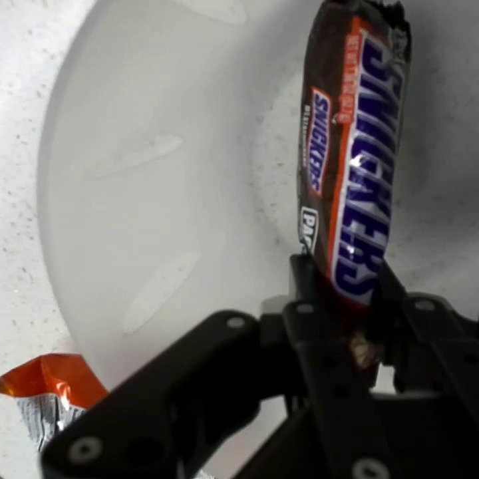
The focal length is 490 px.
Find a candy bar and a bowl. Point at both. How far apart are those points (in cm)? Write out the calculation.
Candy bar: pixel (358, 152), depth ≈ 13.5 cm
Bowl: pixel (106, 193), depth ≈ 15.0 cm
Offset in the image plane ≈ 7.5 cm
Depth offset = 15.0 - 13.5 = 1.5 cm
Distance = √(offset in the image plane² + depth offset²) = √(7.5² + 1.5²) = 7.6 cm
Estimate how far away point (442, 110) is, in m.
0.186
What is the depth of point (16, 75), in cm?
20.5
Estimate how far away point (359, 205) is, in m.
0.138
